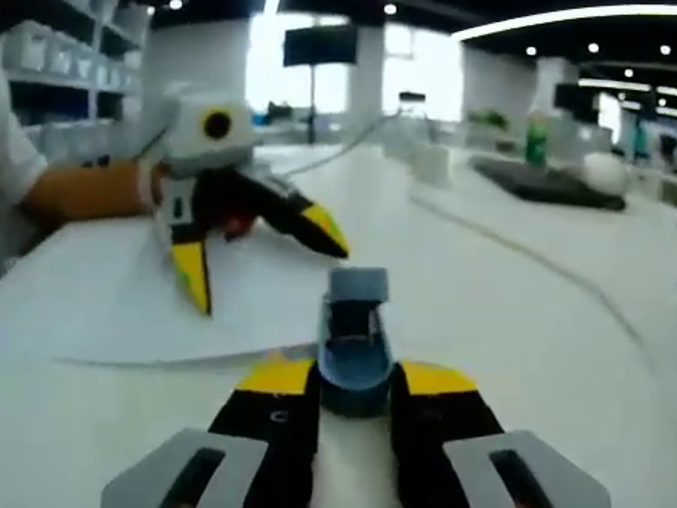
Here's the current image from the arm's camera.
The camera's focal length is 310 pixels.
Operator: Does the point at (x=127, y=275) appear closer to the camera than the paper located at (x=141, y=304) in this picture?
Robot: No.
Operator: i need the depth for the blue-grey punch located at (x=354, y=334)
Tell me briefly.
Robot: It's 13.0 cm away.
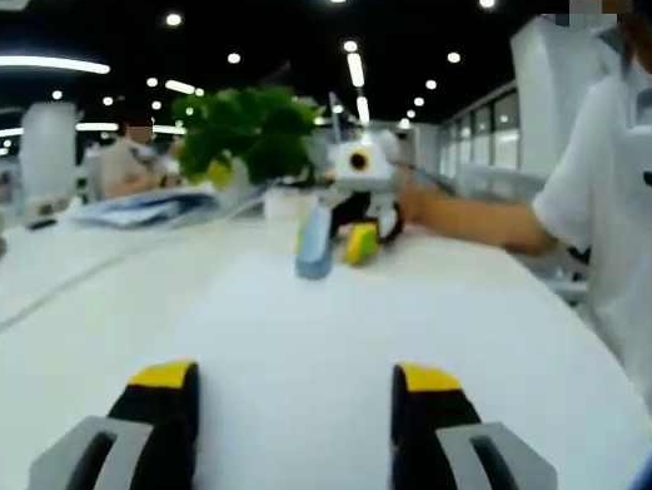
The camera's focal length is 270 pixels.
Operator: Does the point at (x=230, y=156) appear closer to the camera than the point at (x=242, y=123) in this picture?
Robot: No.
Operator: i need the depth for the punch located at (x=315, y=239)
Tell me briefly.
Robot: It's 22.5 cm away.
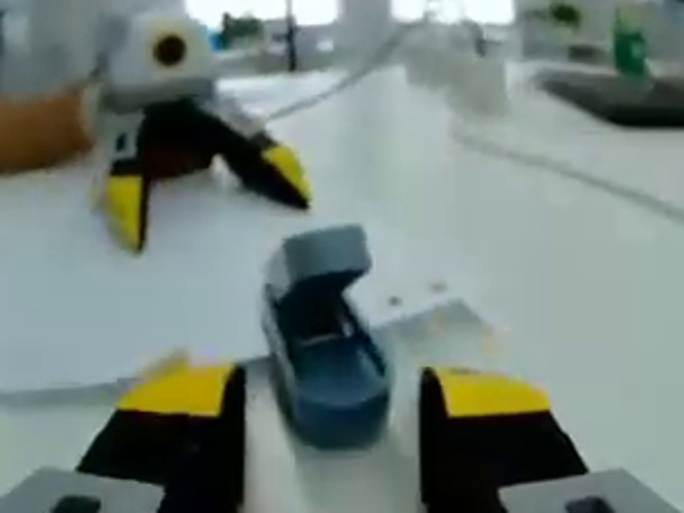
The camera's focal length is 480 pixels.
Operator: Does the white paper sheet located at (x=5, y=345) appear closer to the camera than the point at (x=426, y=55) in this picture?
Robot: Yes.
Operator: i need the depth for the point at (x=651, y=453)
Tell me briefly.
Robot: It's 10.3 cm away.
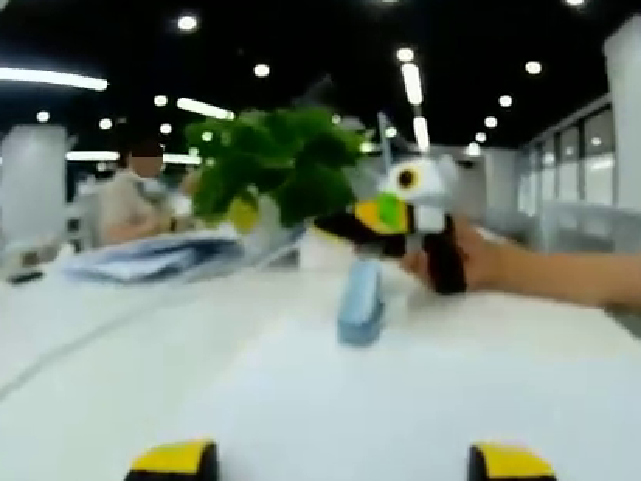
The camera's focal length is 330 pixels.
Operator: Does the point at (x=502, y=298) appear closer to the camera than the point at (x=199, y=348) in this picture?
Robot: No.
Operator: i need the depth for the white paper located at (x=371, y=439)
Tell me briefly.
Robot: It's 12.2 cm away.
